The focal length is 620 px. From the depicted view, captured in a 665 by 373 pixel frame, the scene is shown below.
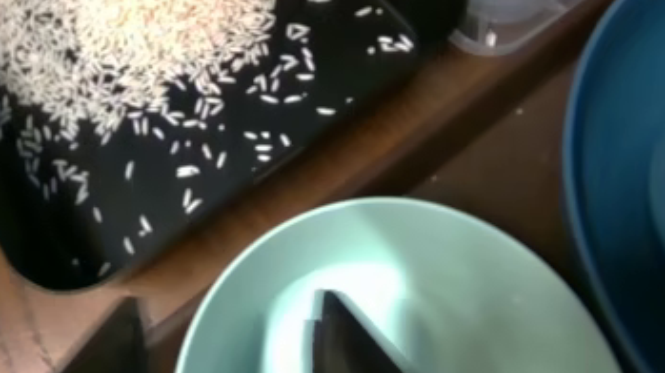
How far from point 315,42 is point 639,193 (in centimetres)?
12.7

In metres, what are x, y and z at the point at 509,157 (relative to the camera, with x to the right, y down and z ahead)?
(0.065, -0.012, 0.249)

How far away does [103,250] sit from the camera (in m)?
0.227

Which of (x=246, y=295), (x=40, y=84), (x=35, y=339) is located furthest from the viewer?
(x=40, y=84)

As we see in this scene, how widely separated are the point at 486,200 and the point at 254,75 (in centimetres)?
10.1

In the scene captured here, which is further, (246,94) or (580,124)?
(246,94)

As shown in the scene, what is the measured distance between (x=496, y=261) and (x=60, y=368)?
0.153 metres

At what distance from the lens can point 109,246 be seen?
0.228 metres

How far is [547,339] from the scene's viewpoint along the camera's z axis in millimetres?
197

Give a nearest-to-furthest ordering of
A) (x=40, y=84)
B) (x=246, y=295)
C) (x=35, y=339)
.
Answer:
(x=246, y=295) → (x=35, y=339) → (x=40, y=84)

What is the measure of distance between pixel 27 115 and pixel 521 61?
200 millimetres

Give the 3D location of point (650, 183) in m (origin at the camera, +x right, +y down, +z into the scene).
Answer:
(0.105, -0.002, 0.232)

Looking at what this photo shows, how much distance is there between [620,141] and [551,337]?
78mm

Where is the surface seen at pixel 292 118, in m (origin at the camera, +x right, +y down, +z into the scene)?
(-0.016, -0.027, 0.246)

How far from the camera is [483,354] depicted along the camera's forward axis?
0.222 meters

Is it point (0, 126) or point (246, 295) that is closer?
point (246, 295)

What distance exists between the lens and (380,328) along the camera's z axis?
22.5 centimetres

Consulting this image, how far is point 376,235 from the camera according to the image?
7.96 inches

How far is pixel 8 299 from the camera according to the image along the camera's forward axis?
0.221 m

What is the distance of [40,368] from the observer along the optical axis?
0.216m

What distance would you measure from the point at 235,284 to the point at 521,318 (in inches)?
3.41

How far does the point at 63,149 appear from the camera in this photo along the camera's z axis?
236 millimetres

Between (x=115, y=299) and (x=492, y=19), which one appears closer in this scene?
(x=115, y=299)
